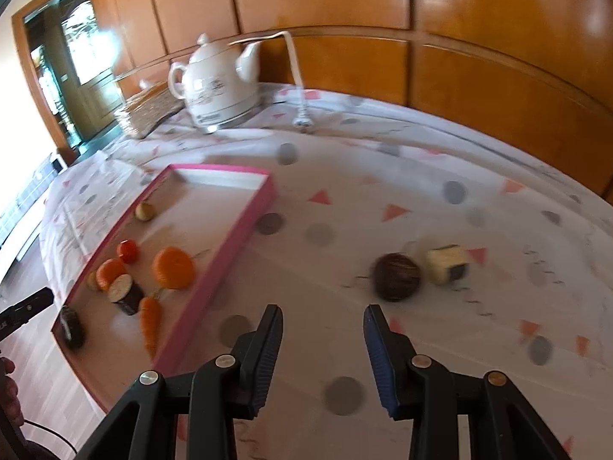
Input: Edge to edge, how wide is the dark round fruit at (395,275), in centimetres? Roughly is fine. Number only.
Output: 4
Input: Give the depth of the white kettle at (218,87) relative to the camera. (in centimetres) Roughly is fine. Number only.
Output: 38
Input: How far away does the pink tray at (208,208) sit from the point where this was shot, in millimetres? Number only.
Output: 300
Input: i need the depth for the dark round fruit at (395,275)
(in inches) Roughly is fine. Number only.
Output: 8
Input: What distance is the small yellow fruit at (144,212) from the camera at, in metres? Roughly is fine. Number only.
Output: 0.29
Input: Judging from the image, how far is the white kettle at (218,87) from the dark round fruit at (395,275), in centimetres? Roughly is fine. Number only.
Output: 43
